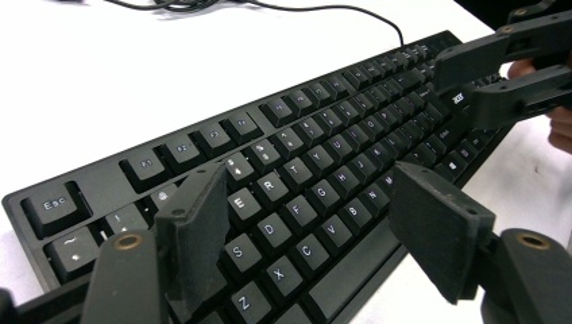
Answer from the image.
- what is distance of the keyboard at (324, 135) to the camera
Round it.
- That's 0.19m.
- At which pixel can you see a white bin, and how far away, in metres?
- I don't see any white bin in this image.
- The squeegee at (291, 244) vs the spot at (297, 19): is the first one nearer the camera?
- No squeegee in view, so I can't say.
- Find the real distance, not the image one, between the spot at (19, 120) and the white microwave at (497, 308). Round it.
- The camera can't see the white microwave from here.
